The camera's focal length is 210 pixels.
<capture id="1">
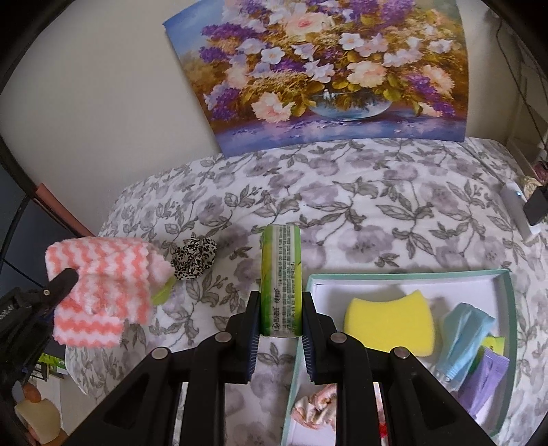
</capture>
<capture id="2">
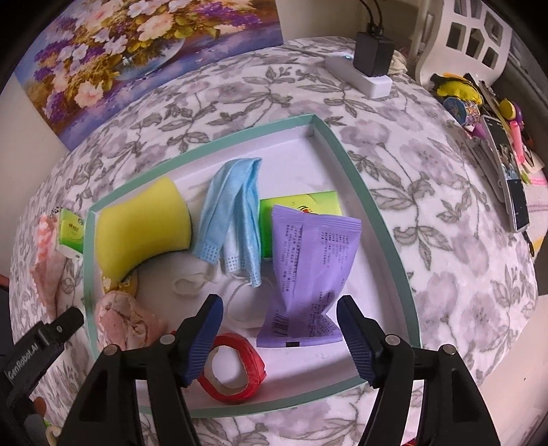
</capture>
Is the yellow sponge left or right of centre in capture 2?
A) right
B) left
B) left
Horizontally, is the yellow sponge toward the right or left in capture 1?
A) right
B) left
A) right
